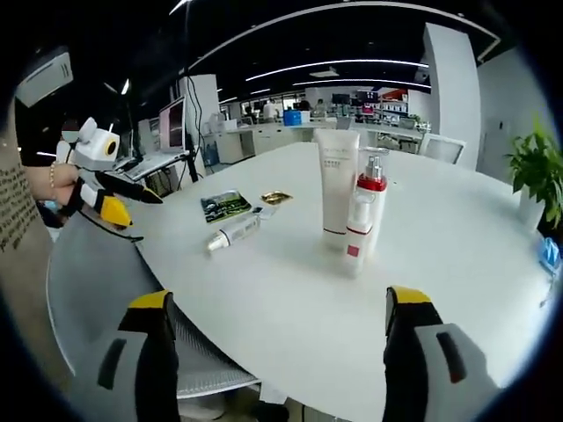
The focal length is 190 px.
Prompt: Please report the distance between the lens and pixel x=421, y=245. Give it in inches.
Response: 10.2

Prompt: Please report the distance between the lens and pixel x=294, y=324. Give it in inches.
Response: 7.3

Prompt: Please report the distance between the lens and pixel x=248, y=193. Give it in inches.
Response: 21.0

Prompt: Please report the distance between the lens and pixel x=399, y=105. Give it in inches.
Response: 157.3

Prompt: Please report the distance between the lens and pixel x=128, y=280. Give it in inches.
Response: 9.8

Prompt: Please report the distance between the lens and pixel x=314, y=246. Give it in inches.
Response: 12.1

